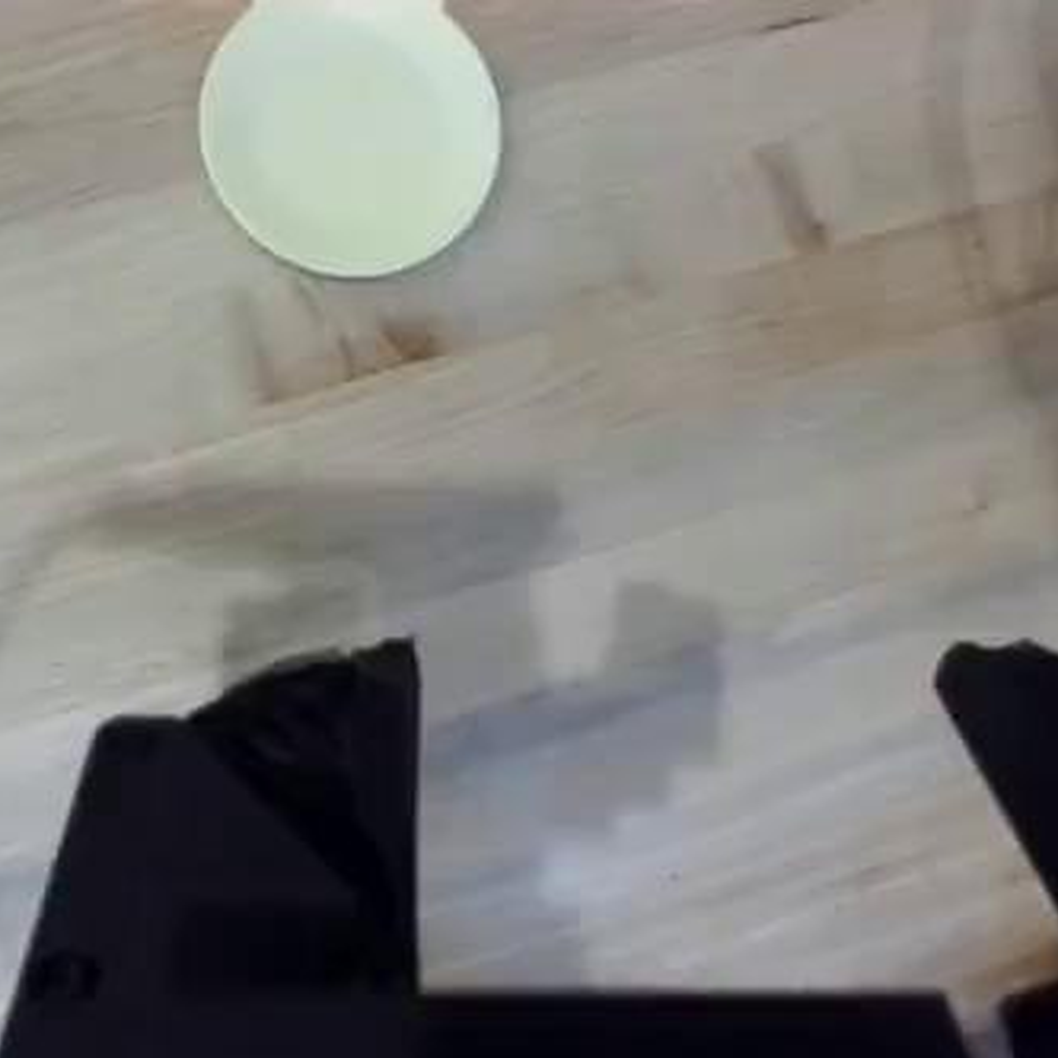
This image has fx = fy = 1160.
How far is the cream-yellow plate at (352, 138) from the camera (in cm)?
44.3
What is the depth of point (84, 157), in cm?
44.0
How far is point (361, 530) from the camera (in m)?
0.452
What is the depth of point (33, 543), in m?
0.439
